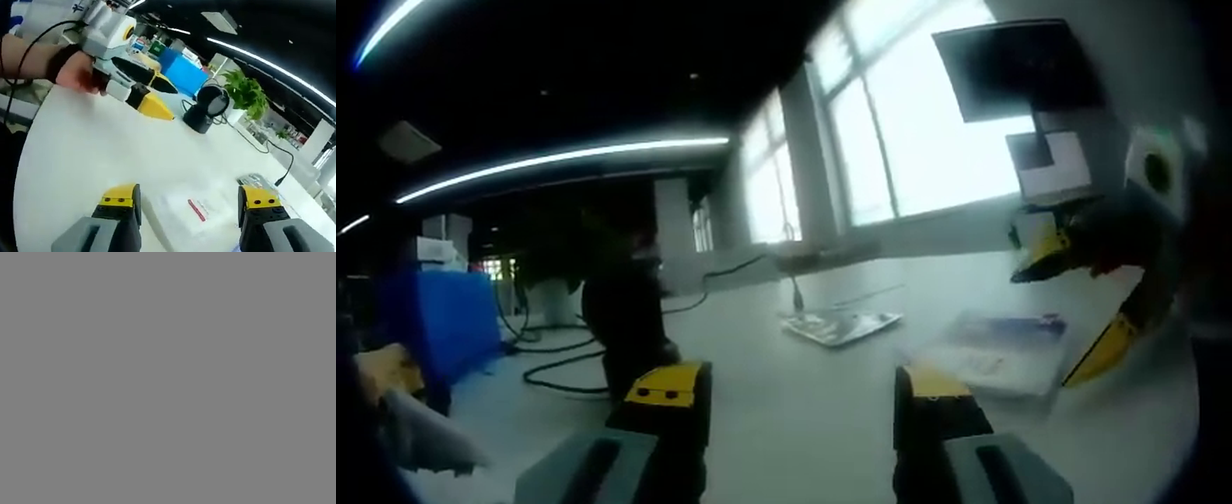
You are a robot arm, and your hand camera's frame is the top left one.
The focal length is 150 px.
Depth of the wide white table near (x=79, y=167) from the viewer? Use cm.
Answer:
12.9 centimeters
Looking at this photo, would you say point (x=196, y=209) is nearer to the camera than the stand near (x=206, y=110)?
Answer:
Yes
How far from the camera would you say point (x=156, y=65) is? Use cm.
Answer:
61.3 centimeters
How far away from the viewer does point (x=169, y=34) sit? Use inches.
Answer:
215.5 inches
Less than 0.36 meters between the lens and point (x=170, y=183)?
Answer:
Yes
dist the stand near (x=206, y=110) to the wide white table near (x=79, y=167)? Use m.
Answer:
0.328 meters
